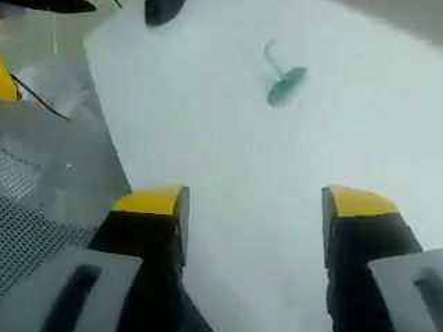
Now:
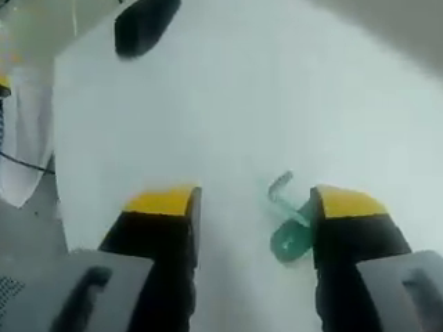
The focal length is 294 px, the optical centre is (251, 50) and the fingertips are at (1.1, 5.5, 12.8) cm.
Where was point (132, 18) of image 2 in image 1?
out of view
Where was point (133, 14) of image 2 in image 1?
out of view
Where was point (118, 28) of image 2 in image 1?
[147, 4]
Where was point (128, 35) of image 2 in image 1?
[153, 11]
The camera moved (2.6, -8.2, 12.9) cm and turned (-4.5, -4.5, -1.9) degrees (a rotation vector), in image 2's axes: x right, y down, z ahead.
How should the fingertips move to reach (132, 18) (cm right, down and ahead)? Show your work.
In image 1: out of view, so can't triangulate
Depth ≈ 30.5 cm
Right of the camera ≈ -13.2 cm
Down from the camera ≈ -3.5 cm
Offset = (right, down, depth) - fingertips = (-13.2, -3.5, 30.5) - (1.1, 5.5, 12.8) = (-14.3, -9.0, 17.7) cm
Between the fingers? no
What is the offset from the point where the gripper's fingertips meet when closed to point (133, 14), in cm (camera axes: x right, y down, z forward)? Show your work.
In image 1: out of view, so can't triangulate
Depth ≈ 30.8 cm
Right of the camera ≈ -13.1 cm
Down from the camera ≈ -4.0 cm
Offset = (right, down, depth) - fingertips = (-13.1, -4.0, 30.8) - (1.1, 5.5, 12.8) = (-14.2, -9.5, 18.0) cm
Between the fingers? no
